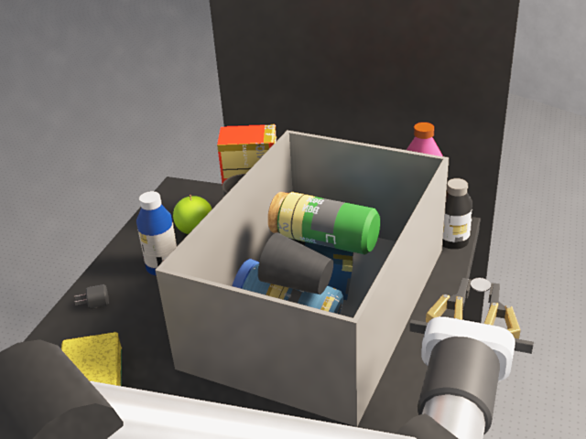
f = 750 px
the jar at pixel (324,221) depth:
102.5 cm
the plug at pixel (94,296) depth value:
110.6 cm
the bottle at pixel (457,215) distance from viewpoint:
115.7 cm
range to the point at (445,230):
118.2 cm
